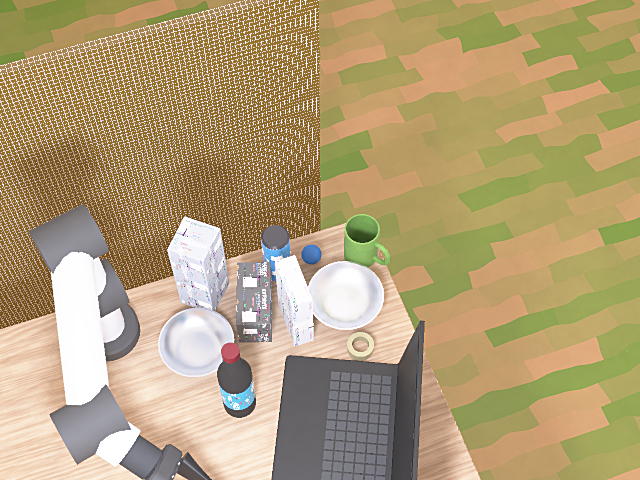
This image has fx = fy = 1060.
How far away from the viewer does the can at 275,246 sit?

I'd say 1.95 m.

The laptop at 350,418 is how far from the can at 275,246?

It comes to 0.34 m.

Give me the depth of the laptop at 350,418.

About 1.91 m.

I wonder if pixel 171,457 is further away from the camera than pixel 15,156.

no

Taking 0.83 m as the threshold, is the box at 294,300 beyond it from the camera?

yes

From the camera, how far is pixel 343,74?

3.24 m or so.

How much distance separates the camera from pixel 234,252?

The camera is 2.69 m from pixel 234,252.

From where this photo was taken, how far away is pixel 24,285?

2.49 m or so.

